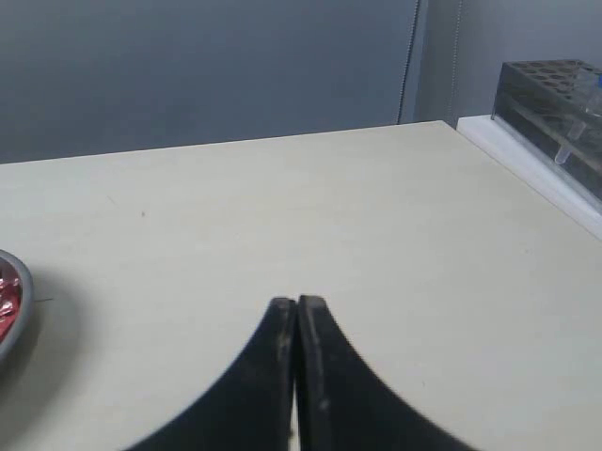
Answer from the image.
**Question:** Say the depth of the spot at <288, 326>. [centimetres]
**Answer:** 9.7 centimeters.

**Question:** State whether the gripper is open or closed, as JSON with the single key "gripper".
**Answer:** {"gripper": "closed"}

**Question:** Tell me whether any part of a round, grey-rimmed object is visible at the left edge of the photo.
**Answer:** Yes, part of one is visible.

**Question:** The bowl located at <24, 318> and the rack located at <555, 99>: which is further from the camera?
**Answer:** The rack.

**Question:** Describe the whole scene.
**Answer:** A pale, mostly empty tabletop fills most of the view, with a plain blue-grey surface behind it. Part of a round, grey-rimmed container with something red inside shows at the left edge, and a dark grey rack-like object sits at the upper right. The dark gripper reaches in from the bottom centre.

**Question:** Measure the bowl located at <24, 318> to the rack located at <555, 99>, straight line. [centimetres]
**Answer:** 57.4 centimeters.

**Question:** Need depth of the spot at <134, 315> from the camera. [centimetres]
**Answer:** 38.5 centimeters.

